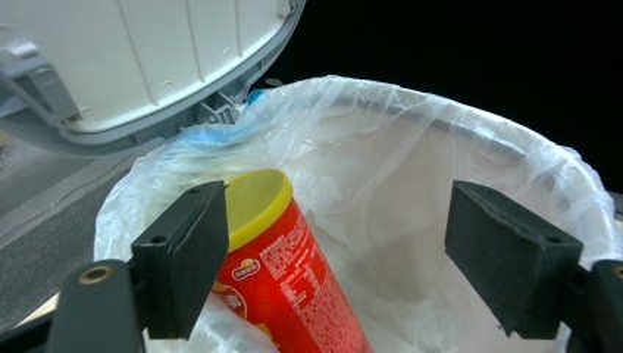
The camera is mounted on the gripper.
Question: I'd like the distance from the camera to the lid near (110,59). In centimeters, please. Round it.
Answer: 14 centimeters.

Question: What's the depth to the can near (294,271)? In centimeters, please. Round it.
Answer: 16 centimeters.

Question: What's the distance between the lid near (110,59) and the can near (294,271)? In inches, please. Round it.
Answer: 5 inches.

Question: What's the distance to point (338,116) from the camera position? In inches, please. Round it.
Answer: 10 inches.

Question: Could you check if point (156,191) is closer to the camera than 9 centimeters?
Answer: No.

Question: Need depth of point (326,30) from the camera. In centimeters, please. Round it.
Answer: 57 centimeters.

